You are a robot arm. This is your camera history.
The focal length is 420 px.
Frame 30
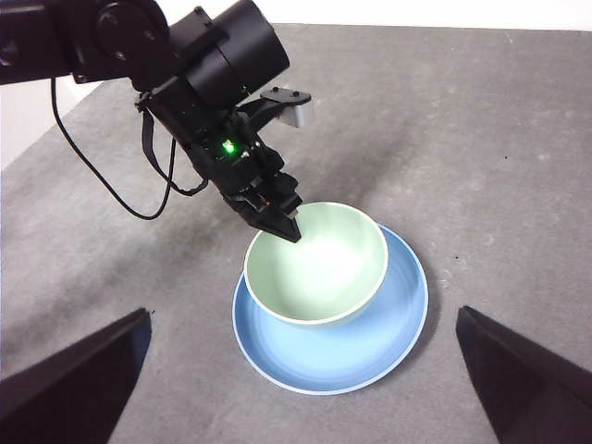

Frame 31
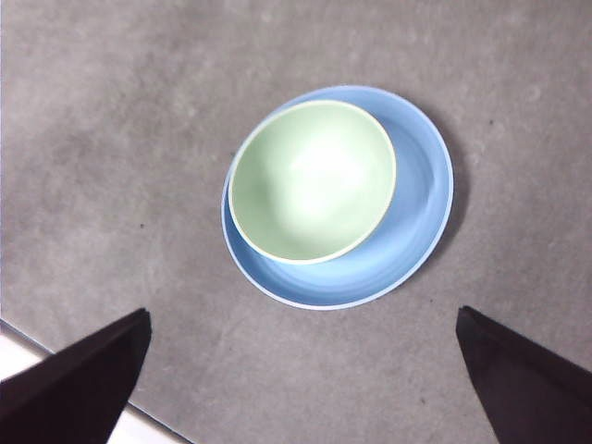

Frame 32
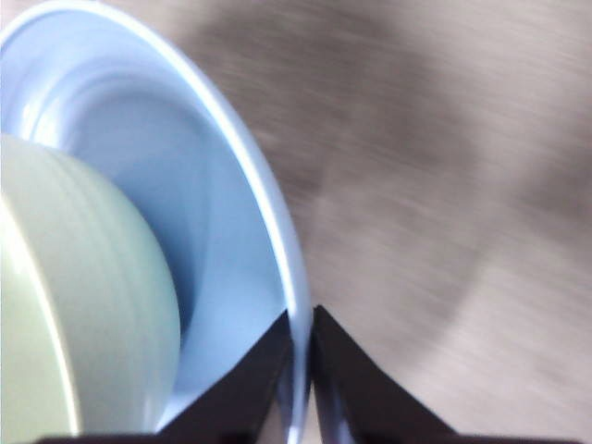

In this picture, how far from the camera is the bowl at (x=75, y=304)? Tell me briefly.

About 10.0 cm.

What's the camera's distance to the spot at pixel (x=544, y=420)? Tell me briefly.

Depth: 14.5 cm.

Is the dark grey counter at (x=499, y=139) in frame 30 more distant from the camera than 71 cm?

no

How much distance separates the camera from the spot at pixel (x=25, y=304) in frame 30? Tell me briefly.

54.3 cm, roughly.

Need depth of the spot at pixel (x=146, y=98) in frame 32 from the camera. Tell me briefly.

It's 14.5 cm away.

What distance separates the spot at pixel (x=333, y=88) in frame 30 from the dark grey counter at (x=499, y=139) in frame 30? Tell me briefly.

Straight line: 27.4 cm.

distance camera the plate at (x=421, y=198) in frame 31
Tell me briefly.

Depth: 34.7 cm.

